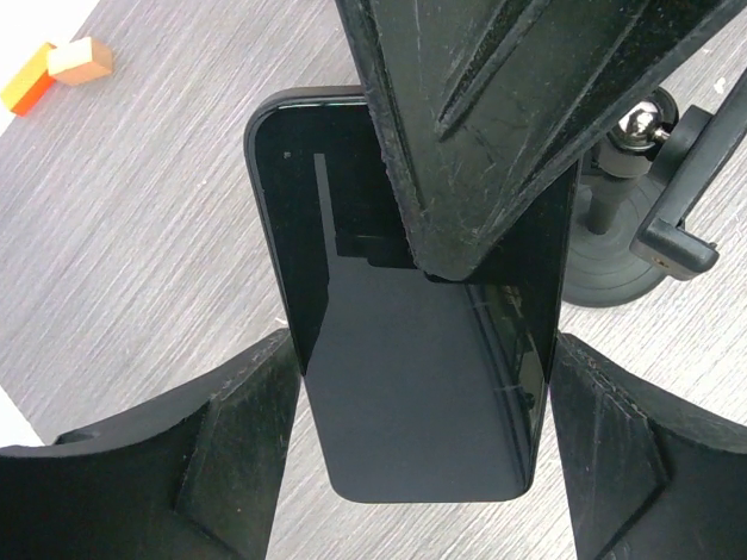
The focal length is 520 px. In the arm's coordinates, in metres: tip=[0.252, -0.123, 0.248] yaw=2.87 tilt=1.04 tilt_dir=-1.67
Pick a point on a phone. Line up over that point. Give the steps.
Phone: at (424, 348)
Spot straight below the gripper: (419, 338)
Offset right in the image ≈ 0.005 m
Offset up in the image ≈ -0.004 m
Image right, in the arm's axes = (cos(yaw), sin(yaw)) = (cos(2.87), sin(2.87)) = (-0.963, 0.268)
Image up, in the arm's axes = (-sin(yaw), cos(yaw)) = (-0.268, -0.963)
Move = offset right × image right + offset up × image up = 0.005 × (-0.963, 0.268) + (-0.004) × (-0.268, -0.963) = (-0.004, 0.005) m
New position = tip + move = (0.252, -0.123) + (-0.004, 0.005) = (0.248, -0.118) m
Distance to move = √((-0.004)² + 0.005²) = 0.006 m
Lined up to begin with (within 0.02 m)? 0.006 < 0.02, so yes
